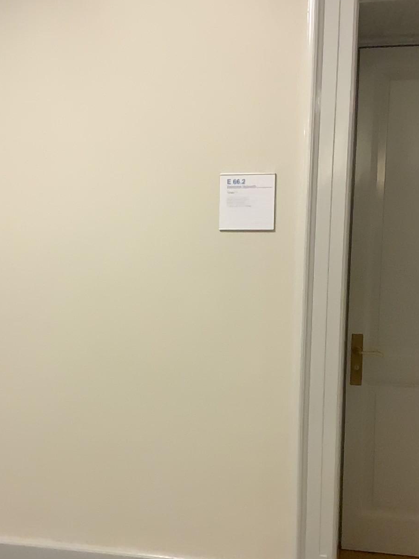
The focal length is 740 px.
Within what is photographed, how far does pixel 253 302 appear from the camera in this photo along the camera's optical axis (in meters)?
2.88

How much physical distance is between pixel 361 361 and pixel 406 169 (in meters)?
0.88

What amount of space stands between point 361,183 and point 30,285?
153 cm

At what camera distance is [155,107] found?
9.46ft

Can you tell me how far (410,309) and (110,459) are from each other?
148cm

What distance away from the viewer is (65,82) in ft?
9.64

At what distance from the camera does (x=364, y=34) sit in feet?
10.3

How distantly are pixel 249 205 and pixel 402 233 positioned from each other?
884 millimetres

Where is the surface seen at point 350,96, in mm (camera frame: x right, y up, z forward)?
(521, 674, 2804)

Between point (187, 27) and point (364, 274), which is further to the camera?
point (364, 274)

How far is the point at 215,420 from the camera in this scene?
294cm

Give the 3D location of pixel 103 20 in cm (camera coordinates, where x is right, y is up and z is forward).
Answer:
(-41, 100, 289)

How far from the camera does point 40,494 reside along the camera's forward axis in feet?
10.1

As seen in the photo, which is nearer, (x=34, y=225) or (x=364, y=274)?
(x=34, y=225)

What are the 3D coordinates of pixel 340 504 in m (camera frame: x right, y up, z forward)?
(0.52, -0.90, 2.98)

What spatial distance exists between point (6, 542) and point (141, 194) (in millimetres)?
1597

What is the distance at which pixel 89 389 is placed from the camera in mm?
3021

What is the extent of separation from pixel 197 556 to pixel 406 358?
1284 mm

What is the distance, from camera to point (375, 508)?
3485 millimetres

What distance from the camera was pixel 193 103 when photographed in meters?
2.85
